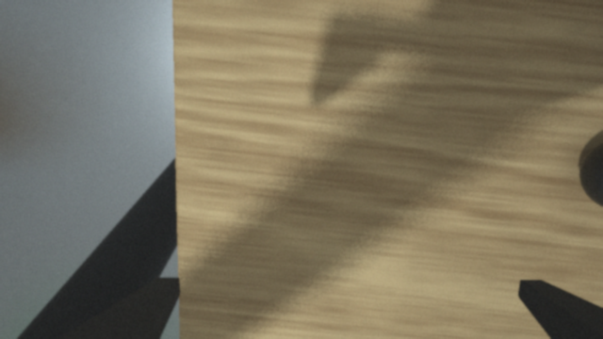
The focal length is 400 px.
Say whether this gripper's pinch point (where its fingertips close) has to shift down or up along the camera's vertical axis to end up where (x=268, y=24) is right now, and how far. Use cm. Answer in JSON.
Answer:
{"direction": "up", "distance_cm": 11.1}

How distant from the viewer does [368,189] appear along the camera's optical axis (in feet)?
0.799

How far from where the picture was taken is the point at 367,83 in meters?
0.218

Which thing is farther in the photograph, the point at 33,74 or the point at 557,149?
the point at 33,74

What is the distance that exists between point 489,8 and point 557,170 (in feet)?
0.343

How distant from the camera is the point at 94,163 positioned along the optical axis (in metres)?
1.203

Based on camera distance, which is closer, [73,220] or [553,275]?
[553,275]

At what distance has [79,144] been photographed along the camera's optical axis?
3.873ft

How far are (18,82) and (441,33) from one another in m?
1.260

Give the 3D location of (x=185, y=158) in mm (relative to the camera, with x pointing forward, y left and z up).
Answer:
(239, 70, 6)

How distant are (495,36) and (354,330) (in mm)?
212

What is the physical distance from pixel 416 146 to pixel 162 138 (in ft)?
3.439

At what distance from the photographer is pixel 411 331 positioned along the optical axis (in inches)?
11.31

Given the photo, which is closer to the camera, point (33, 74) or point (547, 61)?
point (547, 61)

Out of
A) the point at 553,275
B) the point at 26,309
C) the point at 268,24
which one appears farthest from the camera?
the point at 26,309

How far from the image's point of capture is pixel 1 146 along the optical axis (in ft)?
3.909

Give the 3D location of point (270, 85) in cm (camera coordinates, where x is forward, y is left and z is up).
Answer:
(22.0, 1.7, 4.6)

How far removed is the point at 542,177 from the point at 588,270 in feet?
0.263

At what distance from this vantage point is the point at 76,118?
3.768ft

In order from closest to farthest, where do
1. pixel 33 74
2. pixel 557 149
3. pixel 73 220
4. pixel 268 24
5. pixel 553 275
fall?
pixel 268 24
pixel 557 149
pixel 553 275
pixel 33 74
pixel 73 220

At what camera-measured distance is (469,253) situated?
259 mm

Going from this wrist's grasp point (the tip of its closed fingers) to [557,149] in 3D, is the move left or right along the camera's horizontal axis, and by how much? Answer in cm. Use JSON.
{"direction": "right", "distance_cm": 13.2}

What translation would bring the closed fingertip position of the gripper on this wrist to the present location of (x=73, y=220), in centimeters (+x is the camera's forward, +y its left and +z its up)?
(116.3, 74.9, -12.9)

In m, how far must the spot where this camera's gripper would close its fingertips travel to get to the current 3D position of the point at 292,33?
0.139

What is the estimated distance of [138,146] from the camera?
117.7 cm

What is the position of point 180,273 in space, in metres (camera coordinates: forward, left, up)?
(0.273, 0.083, -0.071)

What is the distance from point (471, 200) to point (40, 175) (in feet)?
4.379
